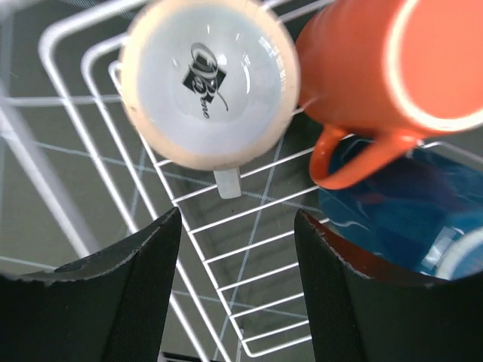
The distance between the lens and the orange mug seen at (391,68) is 10.3 cm.
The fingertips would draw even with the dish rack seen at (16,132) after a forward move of 9.1 cm.
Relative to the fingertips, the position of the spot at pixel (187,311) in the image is lower.
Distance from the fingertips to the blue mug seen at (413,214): 8.1 cm.
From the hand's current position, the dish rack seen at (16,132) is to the left.
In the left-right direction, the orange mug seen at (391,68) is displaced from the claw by 5.5 cm right.
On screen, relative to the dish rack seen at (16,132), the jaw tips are lower.
